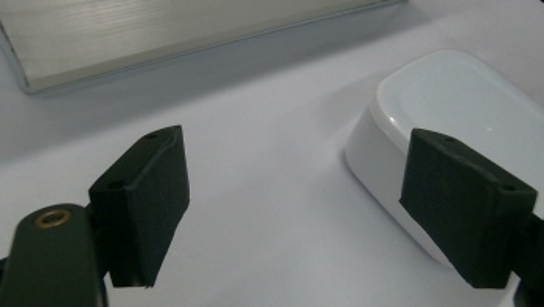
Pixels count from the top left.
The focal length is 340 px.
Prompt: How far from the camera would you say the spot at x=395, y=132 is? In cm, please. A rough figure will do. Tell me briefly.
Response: Depth: 19 centimeters.

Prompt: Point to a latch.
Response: I can't see the latch here.

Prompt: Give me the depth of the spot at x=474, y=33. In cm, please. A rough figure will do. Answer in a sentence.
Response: The spot at x=474, y=33 sits about 39 centimeters away.

